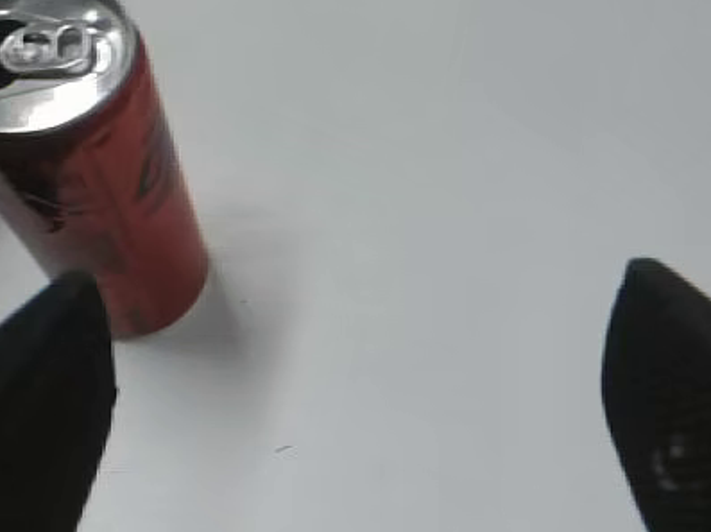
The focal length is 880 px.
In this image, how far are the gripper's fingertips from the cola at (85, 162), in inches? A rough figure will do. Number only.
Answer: 5
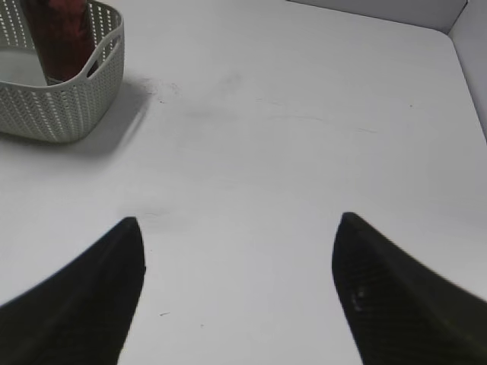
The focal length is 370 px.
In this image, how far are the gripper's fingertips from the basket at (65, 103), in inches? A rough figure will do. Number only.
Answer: 11
